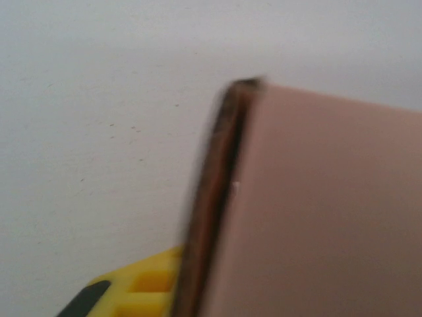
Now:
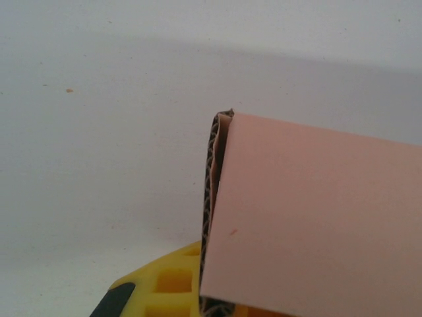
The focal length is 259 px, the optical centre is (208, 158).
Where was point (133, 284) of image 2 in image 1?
on the gripper
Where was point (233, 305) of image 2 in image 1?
on the gripper
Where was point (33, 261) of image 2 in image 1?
out of view
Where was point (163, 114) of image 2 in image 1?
[40, 99]
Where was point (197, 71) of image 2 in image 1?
[82, 42]
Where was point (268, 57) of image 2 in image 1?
[173, 13]
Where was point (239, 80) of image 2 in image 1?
[138, 45]
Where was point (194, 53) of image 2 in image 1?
[75, 22]
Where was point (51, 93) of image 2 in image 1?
out of view
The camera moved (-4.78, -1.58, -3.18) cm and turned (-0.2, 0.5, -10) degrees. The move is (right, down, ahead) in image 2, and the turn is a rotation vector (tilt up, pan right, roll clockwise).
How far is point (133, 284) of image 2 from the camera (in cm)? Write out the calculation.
Same point in image 1: it moves with the camera, so can't triangulate
Depth by eye ≈ 6.3 cm
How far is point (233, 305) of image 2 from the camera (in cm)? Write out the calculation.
Same point in image 1: it moves with the camera, so can't triangulate
Depth by eye ≈ 5.3 cm
